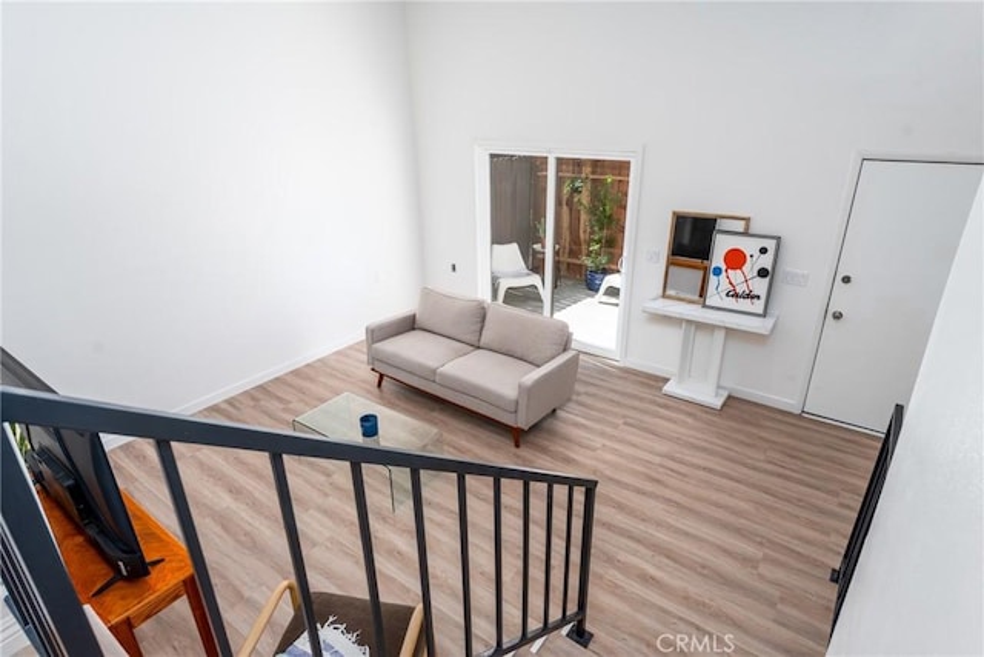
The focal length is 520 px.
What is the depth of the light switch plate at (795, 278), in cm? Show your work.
Opposite edges: (778, 275), (809, 280)
True size ≈ 23.6 cm
Size in pixels = √((809 − 778)² + (280 − 275)²) = 31 px
Distance = focal length × true size ÷ size in pixels = 520 × 23.6 ÷ 31 = 395.9 cm
